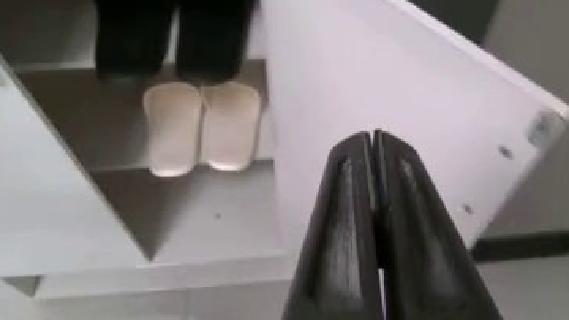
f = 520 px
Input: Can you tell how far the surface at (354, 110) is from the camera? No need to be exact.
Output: Looks like 50cm.
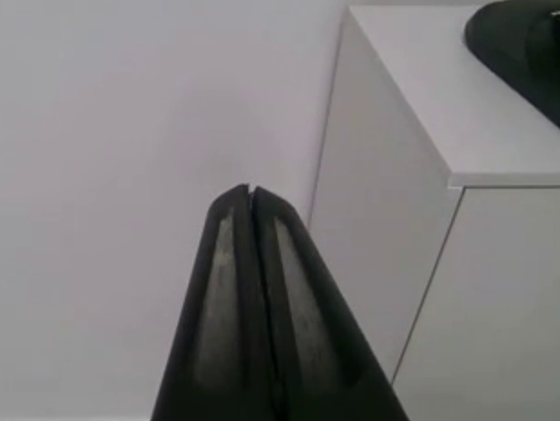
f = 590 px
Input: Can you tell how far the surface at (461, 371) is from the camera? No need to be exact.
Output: Looks like 53cm.
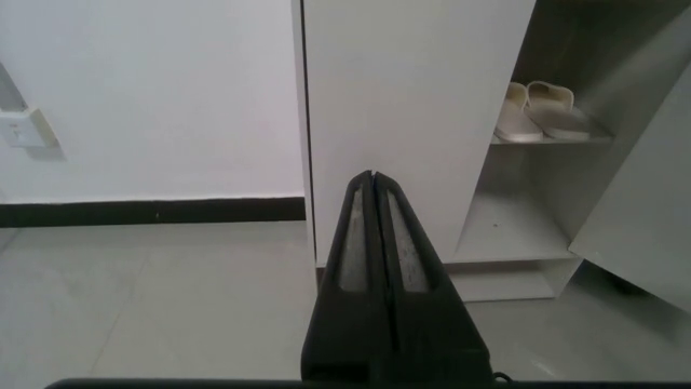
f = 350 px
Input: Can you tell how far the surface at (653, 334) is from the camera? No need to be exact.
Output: Looks like 79cm.
